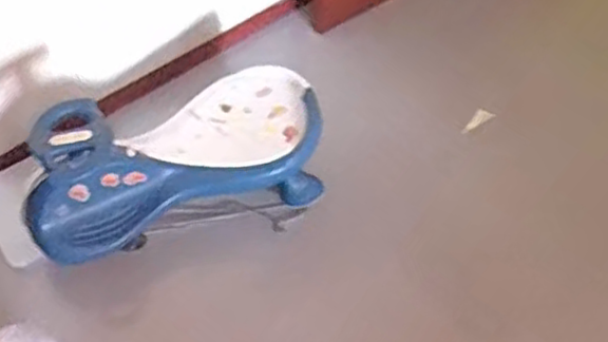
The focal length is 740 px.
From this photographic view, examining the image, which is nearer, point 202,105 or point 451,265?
point 202,105

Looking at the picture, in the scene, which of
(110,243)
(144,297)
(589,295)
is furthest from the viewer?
(589,295)

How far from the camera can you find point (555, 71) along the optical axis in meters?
2.427

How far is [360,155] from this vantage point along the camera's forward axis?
100.12 inches

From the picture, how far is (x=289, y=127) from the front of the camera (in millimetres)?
1632

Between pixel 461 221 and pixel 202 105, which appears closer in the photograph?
pixel 202 105

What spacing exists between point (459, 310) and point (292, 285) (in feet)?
1.878

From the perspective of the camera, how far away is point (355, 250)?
2621 millimetres

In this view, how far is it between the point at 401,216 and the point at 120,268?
105.7cm

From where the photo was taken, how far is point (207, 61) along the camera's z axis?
1.956 metres

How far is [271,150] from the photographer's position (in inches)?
63.41

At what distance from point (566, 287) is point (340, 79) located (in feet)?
2.965

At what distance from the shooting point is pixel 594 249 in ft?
7.547

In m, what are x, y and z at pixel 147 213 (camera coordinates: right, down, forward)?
(-0.333, 0.089, 1.550)

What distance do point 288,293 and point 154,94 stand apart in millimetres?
1041

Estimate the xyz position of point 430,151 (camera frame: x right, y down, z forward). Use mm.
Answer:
(393, -56, 2518)

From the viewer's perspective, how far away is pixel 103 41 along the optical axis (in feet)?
5.921

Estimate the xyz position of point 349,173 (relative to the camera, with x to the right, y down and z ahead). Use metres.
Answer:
(0.145, 0.014, 2.573)

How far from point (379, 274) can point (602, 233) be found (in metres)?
0.675

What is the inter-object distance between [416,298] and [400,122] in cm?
57.0

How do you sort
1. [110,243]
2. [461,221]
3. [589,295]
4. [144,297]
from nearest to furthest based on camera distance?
[110,243] → [144,297] → [589,295] → [461,221]

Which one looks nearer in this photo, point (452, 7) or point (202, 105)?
point (202, 105)

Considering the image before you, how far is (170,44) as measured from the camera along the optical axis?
6.196ft
